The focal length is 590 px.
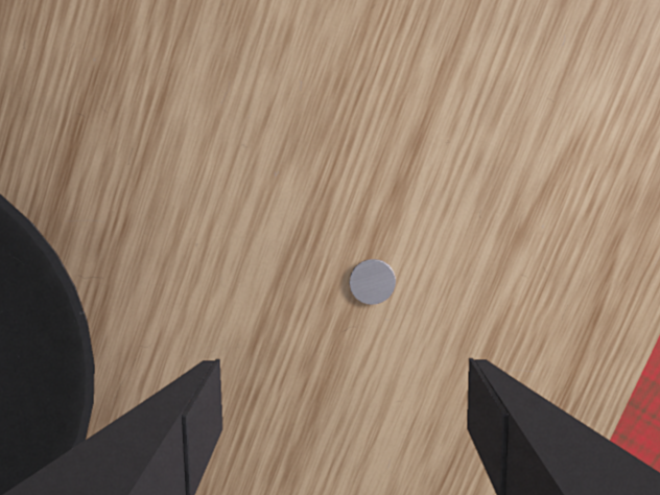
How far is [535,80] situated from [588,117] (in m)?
0.026

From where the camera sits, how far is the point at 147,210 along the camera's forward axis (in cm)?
23.5

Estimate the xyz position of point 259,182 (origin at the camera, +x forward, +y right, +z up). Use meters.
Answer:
(0.234, -0.028, 0.026)

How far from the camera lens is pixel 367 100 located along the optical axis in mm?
229

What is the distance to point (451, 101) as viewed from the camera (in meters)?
0.230

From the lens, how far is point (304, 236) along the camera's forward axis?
238 mm

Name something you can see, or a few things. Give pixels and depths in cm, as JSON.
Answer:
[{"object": "coin", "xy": [372, 281], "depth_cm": 24.0}]

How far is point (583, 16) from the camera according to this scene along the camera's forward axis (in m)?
0.226

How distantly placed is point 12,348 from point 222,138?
12.0 centimetres

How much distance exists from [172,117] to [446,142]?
107 millimetres

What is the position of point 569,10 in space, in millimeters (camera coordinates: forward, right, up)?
(225, 91, 90)

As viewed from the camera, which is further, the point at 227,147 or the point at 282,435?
the point at 282,435

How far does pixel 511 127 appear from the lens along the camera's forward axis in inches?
9.15

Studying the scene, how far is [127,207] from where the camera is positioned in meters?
0.234

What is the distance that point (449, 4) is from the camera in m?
0.224

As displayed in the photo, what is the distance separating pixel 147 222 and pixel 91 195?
24mm
